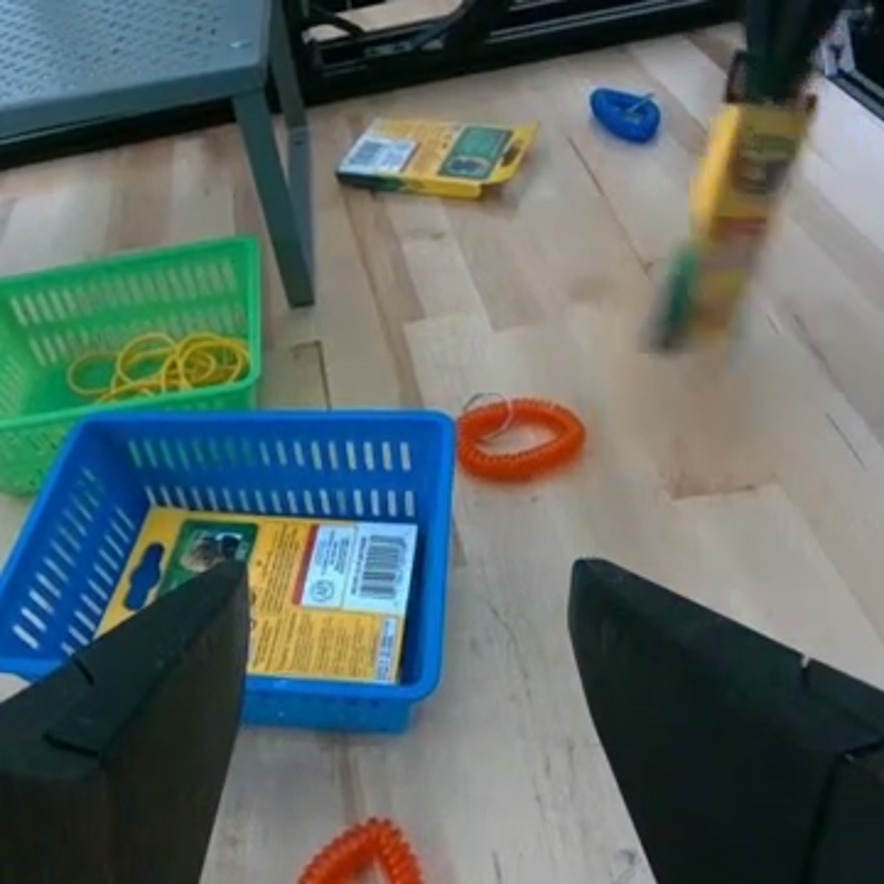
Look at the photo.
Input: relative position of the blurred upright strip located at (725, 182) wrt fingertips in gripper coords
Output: right by 0.140m, then up by 0.048m, then forward by 0.232m
